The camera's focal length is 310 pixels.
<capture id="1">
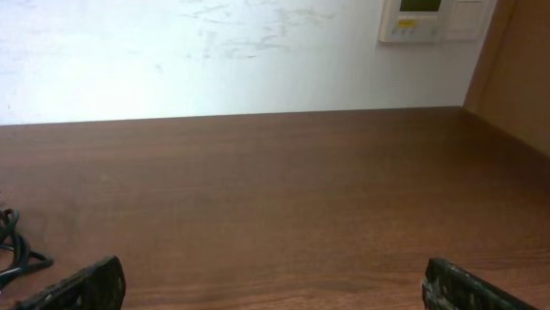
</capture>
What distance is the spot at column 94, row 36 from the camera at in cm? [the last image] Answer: 52.0 cm
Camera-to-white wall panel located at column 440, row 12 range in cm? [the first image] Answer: 60.3 cm
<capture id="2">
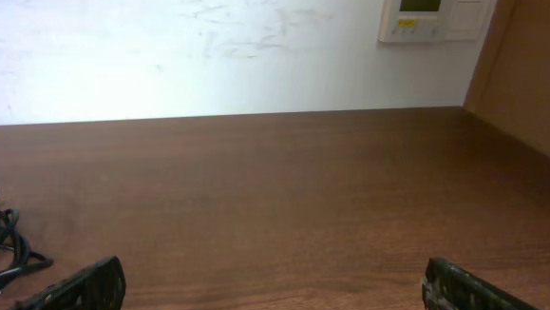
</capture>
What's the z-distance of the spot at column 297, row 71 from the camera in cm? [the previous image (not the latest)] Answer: 61.7 cm
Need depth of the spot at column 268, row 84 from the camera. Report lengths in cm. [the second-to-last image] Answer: 61.9 cm
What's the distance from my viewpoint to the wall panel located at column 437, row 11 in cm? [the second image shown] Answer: 60.1 cm
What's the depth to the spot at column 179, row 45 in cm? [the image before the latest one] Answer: 55.1 cm
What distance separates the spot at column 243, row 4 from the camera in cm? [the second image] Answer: 53.7 cm
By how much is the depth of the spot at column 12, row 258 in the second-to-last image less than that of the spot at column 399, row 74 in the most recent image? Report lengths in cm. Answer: 35.7 cm
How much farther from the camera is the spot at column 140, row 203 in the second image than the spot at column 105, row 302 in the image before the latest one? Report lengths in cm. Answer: 30.0 cm
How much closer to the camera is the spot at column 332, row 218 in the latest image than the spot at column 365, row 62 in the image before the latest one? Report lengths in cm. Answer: 25.8 cm
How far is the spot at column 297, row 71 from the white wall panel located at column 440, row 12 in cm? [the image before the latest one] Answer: 30.1 cm
